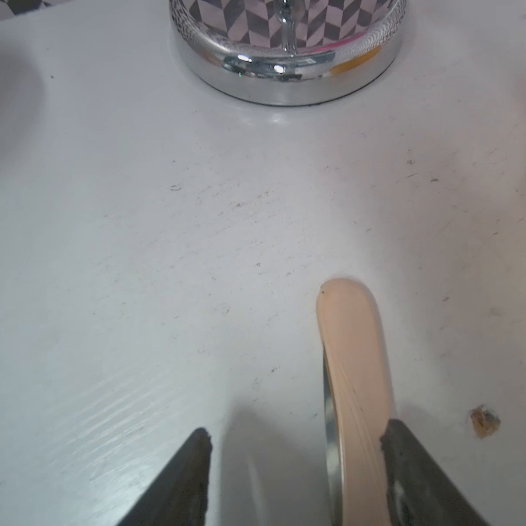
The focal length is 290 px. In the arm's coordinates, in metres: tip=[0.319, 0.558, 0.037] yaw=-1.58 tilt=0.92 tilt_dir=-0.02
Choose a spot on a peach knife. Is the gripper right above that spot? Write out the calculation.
Peach knife: at (351, 346)
Going straight down, the gripper lands at: (280, 438)
Gap right in the image ≈ 0.027 m
Gap up in the image ≈ 0.029 m
Image right, in the arm's axes = (cos(yaw), sin(yaw)) = (cos(-1.58), sin(-1.58)) = (-0.009, -1.000)
Image up, in the arm's axes = (-sin(yaw), cos(yaw)) = (1.000, -0.009)
Move = gap right · image right + gap up · image up = 0.027 · (-0.009, -1.000) + 0.029 · (1.000, -0.009) = (0.029, -0.027) m
New position = tip + move = (0.319, 0.558) + (0.029, -0.027) = (0.348, 0.531) m
Distance to move = √(0.029² + (-0.027)²) = 0.040 m
Lined up (within 0.02 m)? 0.040 ≥ 0.02, so no
